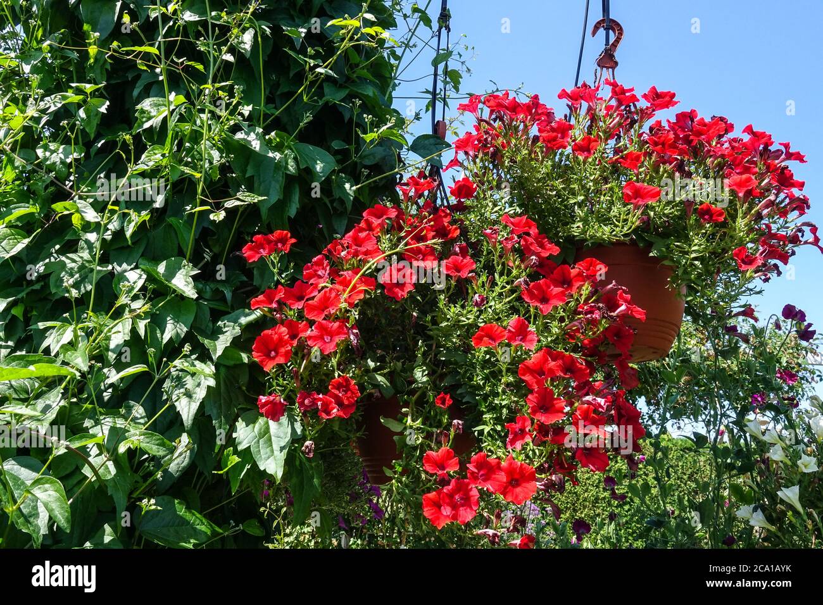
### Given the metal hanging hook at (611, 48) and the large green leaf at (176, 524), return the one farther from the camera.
The more distant is the metal hanging hook.

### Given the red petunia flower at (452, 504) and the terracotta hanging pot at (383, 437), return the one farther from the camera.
The more distant is the terracotta hanging pot.

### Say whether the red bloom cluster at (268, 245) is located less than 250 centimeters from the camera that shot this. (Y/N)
Y

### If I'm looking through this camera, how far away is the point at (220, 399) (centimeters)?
132.5 centimeters.

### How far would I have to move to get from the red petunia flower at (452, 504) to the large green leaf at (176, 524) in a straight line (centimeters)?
Roughly 37.2 centimeters.

